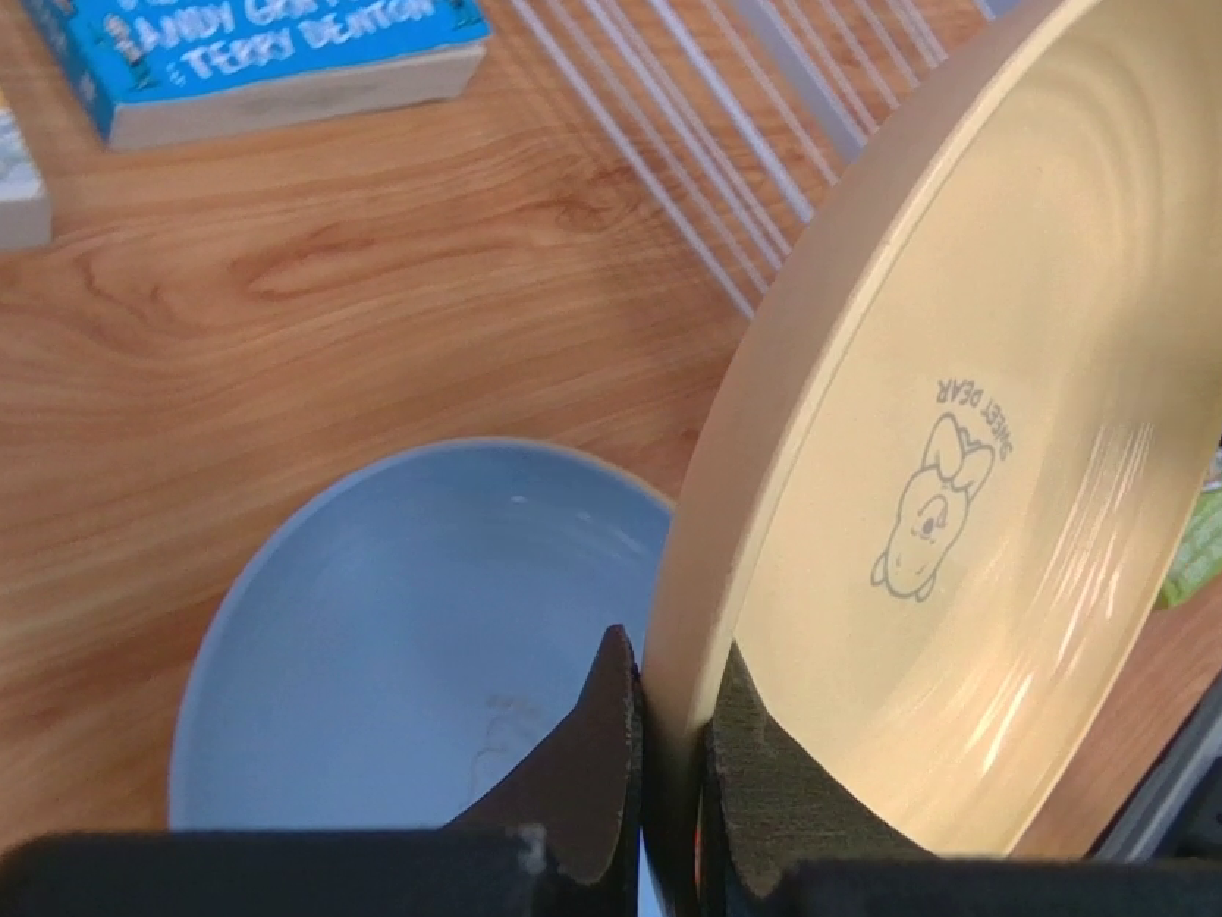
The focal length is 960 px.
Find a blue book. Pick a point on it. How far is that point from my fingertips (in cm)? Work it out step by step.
Where the fingertips would meet: at (677, 658), depth ≈ 14.9 cm
Blue book: at (182, 68), depth ≈ 27.8 cm
Forward = object depth - fingertip depth = 27.8 - 14.9 = 12.9 cm
Right of the fingertips ≈ -14.6 cm
Down from the fingertips ≈ -15.7 cm
Straight-line distance = sqrt(forward^2 + right^2 + down^2) = sqrt(12.9^2 + (-14.6)^2 + (-15.7)^2) = 25.0 cm
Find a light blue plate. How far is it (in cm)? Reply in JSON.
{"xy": [424, 603], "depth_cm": 28.7}
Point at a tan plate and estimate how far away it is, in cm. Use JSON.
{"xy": [966, 420], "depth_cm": 18.4}
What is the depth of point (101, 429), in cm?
26.1
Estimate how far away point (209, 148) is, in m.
0.300
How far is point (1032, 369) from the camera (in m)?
0.195
